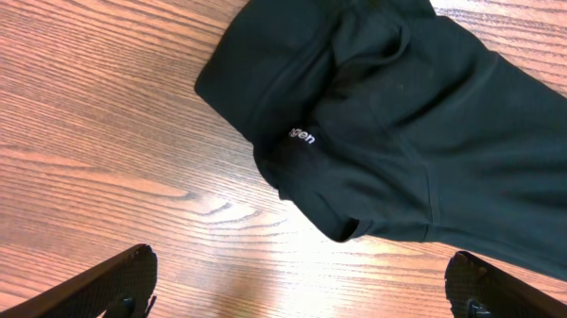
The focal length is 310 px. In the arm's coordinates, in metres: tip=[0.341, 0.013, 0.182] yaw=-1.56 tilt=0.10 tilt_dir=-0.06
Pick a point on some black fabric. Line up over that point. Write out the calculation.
Black fabric: pixel (420, 147)
Going straight down, the gripper lands at: (301, 118)
Gap right in the image ≈ 0.107 m
Gap up in the image ≈ -0.024 m
Image right, in the arm's axes = (cos(yaw), sin(yaw)) = (cos(-1.56), sin(-1.56)) = (0.011, -1.000)
Image up, in the arm's axes = (-sin(yaw), cos(yaw)) = (1.000, 0.011)
Move = gap right × image right + gap up × image up = 0.107 × (0.011, -1.000) + (-0.024) × (1.000, 0.011) = (-0.023, -0.107) m
Goal = tip + move = (0.341, 0.013) + (-0.023, -0.107) = (0.318, -0.094) m
Distance to move = √((-0.023)² + (-0.107)²) = 0.109 m
Lined up before the move (within 0.02 m)? 0.109 ≥ 0.02, so no
